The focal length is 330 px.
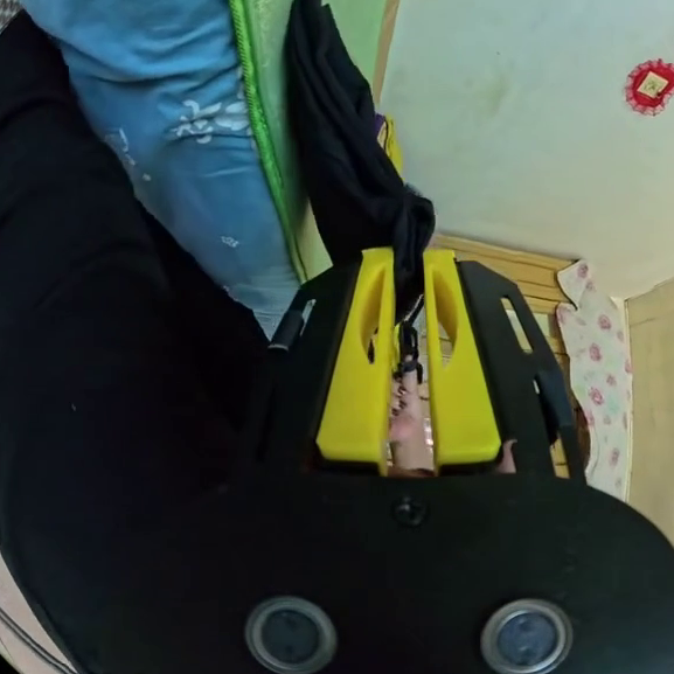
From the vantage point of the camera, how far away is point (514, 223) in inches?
83.16

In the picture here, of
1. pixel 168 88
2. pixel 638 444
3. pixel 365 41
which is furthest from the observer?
pixel 638 444

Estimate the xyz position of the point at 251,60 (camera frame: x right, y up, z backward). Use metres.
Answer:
(-0.082, 0.212, -0.201)

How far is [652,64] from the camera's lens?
0.64 meters

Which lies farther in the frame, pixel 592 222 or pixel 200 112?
pixel 592 222

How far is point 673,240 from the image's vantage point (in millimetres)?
1697

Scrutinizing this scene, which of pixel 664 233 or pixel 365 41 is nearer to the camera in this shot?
pixel 365 41

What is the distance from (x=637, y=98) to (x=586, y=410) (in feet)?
6.92

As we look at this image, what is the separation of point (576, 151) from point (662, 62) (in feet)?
2.40

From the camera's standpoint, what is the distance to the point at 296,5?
0.20m

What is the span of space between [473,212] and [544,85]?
112.9 centimetres

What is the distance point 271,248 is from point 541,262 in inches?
103.81

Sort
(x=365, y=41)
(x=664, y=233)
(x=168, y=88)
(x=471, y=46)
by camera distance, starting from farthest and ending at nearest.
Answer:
1. (x=664, y=233)
2. (x=471, y=46)
3. (x=365, y=41)
4. (x=168, y=88)

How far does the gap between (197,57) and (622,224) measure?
2.80 metres

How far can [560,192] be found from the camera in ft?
5.45

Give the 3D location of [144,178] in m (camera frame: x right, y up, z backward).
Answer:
(-0.250, 0.178, -0.347)

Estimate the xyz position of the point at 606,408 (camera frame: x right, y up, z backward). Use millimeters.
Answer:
(2010, -674, -1978)

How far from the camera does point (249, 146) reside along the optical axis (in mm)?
291

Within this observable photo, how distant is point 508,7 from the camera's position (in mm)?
721

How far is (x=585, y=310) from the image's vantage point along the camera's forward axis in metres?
2.21

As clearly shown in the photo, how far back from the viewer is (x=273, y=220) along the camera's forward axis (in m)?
0.43

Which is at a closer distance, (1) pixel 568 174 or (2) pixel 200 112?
(2) pixel 200 112

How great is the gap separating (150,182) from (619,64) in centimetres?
180.7
